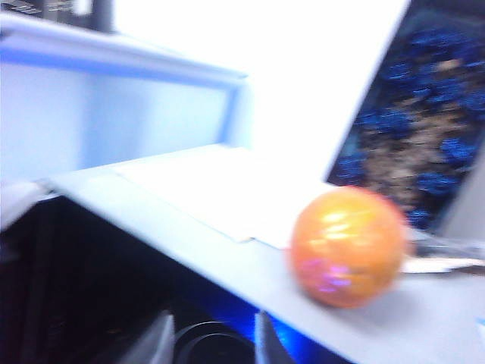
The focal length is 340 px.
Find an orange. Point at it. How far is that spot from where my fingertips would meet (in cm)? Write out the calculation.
Where the fingertips would meet: pixel (214, 315), depth ≈ 9.6 cm
Orange: pixel (348, 244), depth ≈ 19.4 cm
Ahead = object depth - fingertip depth = 19.4 - 9.6 = 9.8 cm
Right of the fingertips ≈ 6.6 cm
Down from the fingertips ≈ -0.1 cm
Straight-line distance = √(ahead² + right² + down²) = √(9.8² + 6.6² + (-0.1)²) = 11.8 cm
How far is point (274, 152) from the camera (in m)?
0.85
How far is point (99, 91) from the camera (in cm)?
49.8
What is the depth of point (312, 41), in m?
0.76
